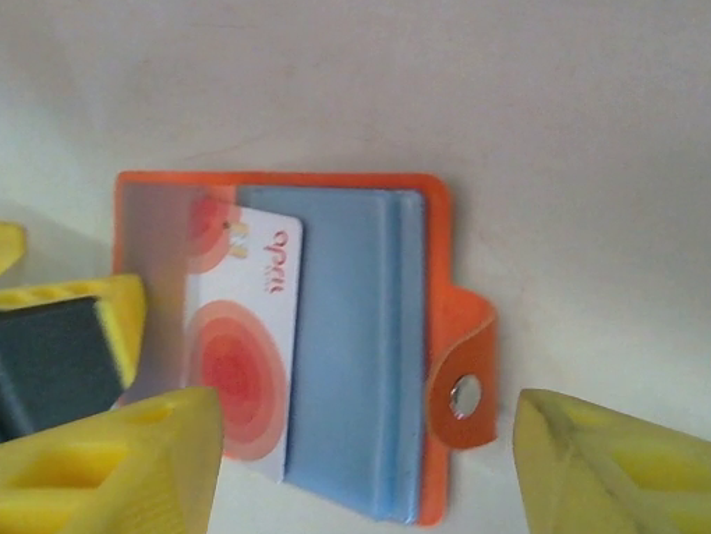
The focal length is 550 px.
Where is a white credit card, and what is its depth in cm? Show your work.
Position in the image: (244, 250)
Endpoints: (230, 454), (247, 209)
Span in the image = sqrt((247 - 230)**2 + (454 - 209)**2) = 246 px
Actual span ~ 8.4 cm
Depth = focal length * actual span / span in the image = 550 * 8.4 / 246 = 18.8 cm
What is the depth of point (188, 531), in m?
0.080
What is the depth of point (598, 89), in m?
0.135
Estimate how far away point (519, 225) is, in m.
0.146
